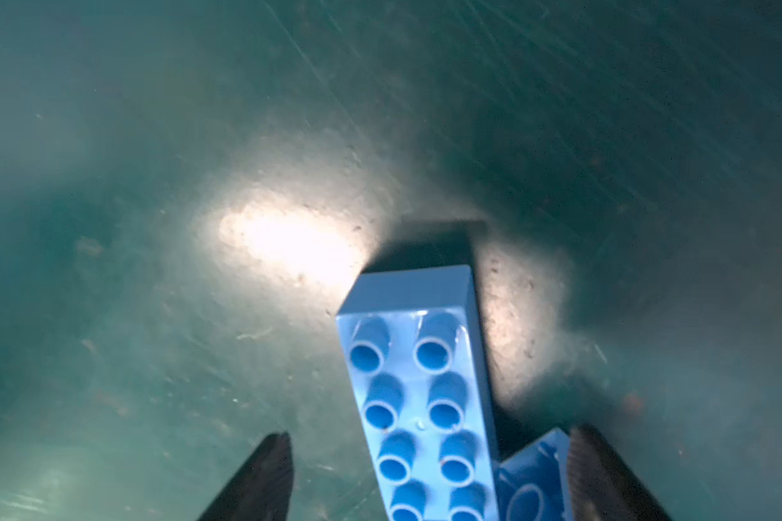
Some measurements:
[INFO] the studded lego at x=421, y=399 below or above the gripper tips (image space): above
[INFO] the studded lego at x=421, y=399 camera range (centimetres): 11
